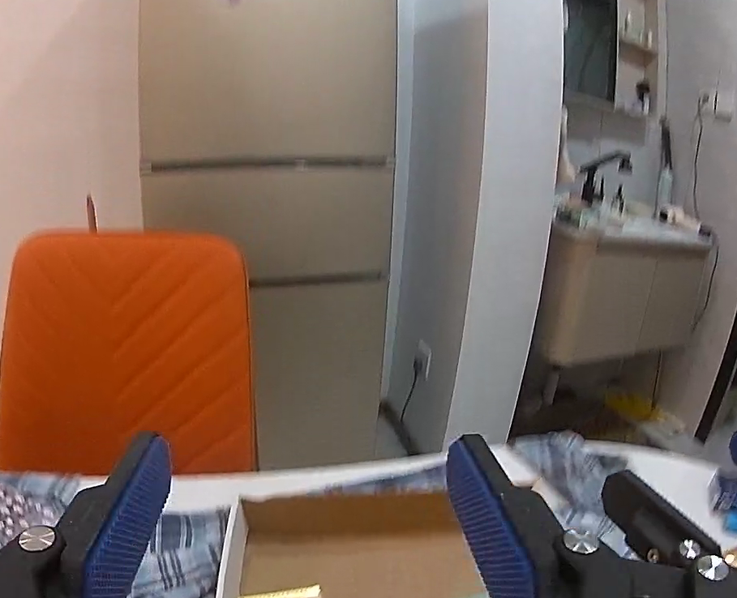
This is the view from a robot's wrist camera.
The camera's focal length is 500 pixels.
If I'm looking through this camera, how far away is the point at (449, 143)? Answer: ~50.8 inches.
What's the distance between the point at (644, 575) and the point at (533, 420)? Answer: ~75.2 inches.
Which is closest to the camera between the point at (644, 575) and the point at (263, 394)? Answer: The point at (644, 575).
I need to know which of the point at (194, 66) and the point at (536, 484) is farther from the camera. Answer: The point at (194, 66).
